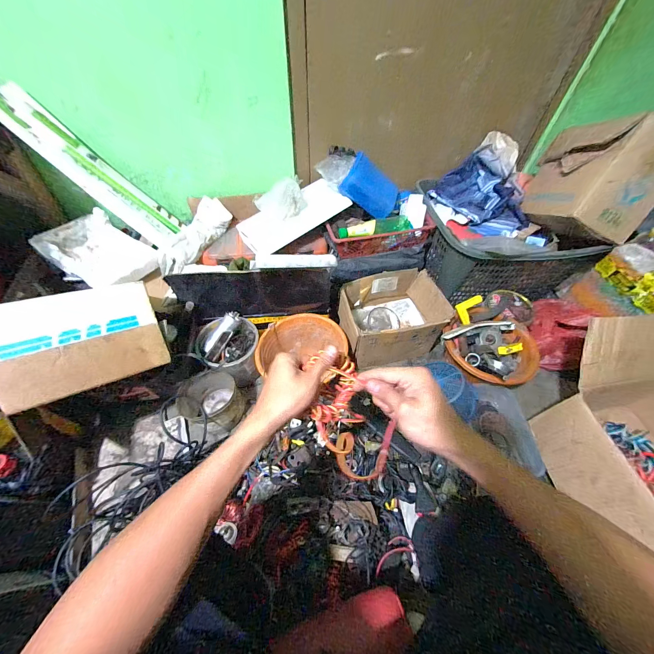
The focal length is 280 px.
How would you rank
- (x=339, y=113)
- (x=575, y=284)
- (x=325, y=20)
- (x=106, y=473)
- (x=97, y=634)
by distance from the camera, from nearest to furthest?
(x=97, y=634) < (x=325, y=20) < (x=106, y=473) < (x=339, y=113) < (x=575, y=284)

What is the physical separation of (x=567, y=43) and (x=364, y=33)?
59.9cm

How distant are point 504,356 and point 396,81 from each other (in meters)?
0.820

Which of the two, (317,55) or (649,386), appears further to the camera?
(649,386)

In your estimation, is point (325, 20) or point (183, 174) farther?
point (183, 174)

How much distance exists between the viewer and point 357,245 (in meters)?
0.877

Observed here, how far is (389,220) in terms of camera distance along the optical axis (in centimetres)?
88.0

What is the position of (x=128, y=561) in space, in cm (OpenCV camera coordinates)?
(-16.6, 19.5, 23.2)

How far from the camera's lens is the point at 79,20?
0.592 meters

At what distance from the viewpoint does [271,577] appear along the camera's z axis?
0.554m

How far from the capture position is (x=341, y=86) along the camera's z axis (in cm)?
75.5

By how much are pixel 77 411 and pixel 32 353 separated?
0.241 m

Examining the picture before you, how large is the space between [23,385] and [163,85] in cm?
72.9

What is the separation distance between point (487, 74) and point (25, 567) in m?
1.650

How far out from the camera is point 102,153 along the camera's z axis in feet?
2.465

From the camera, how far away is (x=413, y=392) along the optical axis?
29.9cm

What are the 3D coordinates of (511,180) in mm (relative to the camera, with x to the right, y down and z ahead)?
(618, -493, 933)

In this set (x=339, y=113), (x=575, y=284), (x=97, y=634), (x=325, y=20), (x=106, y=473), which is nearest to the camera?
(x=97, y=634)

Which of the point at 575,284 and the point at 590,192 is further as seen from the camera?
the point at 575,284

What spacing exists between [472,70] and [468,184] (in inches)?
12.11

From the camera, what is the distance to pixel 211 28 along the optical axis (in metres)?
0.642

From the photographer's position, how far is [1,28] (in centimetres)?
57.0

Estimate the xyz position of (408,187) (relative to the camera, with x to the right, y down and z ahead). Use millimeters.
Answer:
(293, -502, 998)
